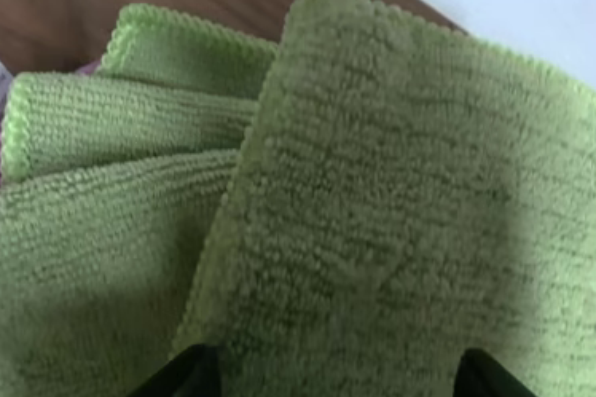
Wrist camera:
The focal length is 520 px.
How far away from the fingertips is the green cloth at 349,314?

1.1 centimeters

